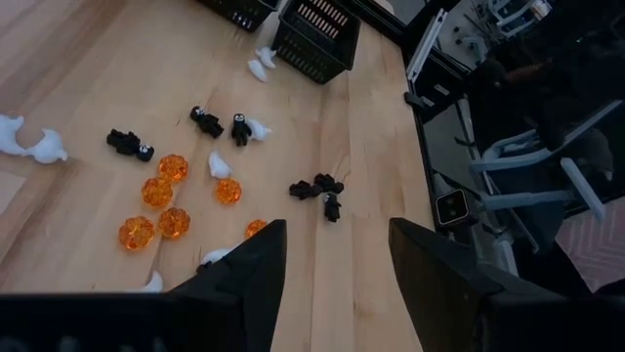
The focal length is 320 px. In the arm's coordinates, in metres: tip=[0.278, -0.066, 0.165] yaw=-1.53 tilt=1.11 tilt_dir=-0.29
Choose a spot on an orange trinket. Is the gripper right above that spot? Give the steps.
Orange trinket: at (138, 228)
Spot straight below the gripper: (198, 331)
Gap right in the picture ≈ -0.061 m
Gap up in the picture ≈ 0.059 m
Picture right, in the arm's axes = (cos(yaw), sin(yaw)) = (cos(-1.53), sin(-1.53)) = (0.041, -0.999)
Picture up, in the arm's axes = (-sin(yaw), cos(yaw)) = (0.999, 0.041)
Move = gap right * picture right + gap up * picture up = -0.061 * (0.041, -0.999) + 0.059 * (0.999, 0.041) = (0.056, 0.063) m
New position = tip + move = (0.278, -0.066) + (0.056, 0.063) = (0.334, -0.003) m
Distance to move = sqrt(0.056^2 + 0.063^2) = 0.084 m
Lined up (within 0.02 m)? 0.084 >= 0.02, so no
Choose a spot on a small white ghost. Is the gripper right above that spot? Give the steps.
Small white ghost: at (220, 169)
Spot straight below the gripper: (198, 331)
Gap right in the picture ≈ -0.014 m (measured parallel to the ground, though from here the point appears right of the landing spot)
Gap up in the picture ≈ 0.132 m
Picture right, in the arm's axes = (cos(yaw), sin(yaw)) = (cos(-1.53), sin(-1.53)) = (0.041, -0.999)
Picture up, in the arm's axes = (-sin(yaw), cos(yaw)) = (0.999, 0.041)
Move = gap right * picture right + gap up * picture up = -0.014 * (0.041, -0.999) + 0.132 * (0.999, 0.041) = (0.131, 0.019) m
New position = tip + move = (0.278, -0.066) + (0.131, 0.019) = (0.409, -0.047) m
Distance to move = sqrt(0.131^2 + 0.019^2) = 0.132 m
Lined up (within 0.02 m)? 0.132 >= 0.02, so no
